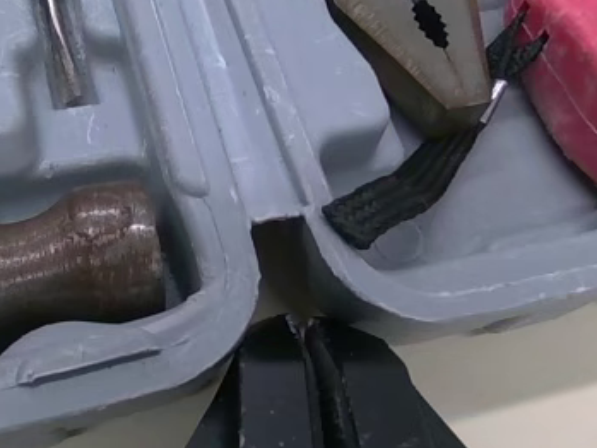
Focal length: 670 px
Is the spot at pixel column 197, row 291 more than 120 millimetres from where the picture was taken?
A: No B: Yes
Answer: A
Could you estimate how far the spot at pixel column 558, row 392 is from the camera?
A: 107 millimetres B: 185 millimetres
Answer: A
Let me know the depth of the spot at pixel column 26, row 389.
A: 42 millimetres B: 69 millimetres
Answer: B
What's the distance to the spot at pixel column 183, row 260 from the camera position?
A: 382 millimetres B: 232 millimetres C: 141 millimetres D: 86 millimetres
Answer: D
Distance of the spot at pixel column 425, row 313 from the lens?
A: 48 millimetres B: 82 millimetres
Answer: B
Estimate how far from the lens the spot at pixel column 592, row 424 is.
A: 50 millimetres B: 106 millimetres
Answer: B
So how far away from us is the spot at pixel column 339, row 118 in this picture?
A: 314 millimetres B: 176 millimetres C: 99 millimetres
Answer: C
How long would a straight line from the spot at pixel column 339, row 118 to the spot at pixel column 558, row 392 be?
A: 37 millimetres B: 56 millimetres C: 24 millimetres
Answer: B
